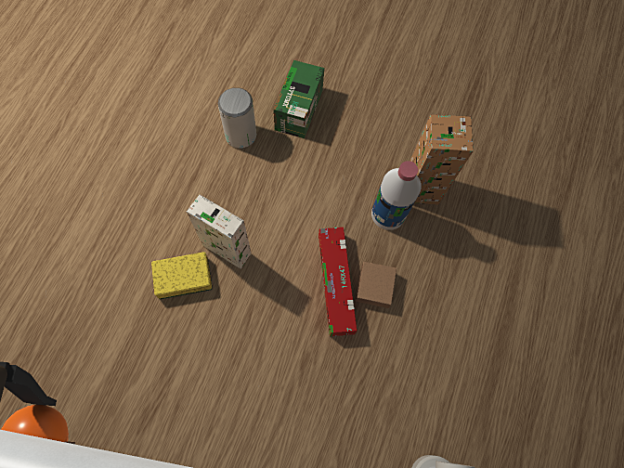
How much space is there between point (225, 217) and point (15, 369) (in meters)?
0.44

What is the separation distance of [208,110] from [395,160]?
0.41 metres

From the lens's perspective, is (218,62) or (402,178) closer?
(402,178)

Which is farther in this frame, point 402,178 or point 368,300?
point 368,300

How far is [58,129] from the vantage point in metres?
1.05

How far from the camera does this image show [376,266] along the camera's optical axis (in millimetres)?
942

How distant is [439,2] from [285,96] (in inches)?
18.84

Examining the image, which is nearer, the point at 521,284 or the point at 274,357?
the point at 274,357

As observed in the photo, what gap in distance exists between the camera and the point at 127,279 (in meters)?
0.94

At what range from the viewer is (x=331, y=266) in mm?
930

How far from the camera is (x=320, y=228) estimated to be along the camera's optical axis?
956 millimetres

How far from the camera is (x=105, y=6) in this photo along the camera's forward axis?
1.18 metres

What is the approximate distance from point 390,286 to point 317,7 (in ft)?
2.26

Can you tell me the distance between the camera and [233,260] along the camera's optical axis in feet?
3.05

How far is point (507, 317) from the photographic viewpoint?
0.95 m

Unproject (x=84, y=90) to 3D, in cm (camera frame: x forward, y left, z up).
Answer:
(109.2, 50.3, 31.7)

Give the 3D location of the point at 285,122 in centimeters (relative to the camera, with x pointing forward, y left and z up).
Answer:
(102.9, 5.4, 22.6)
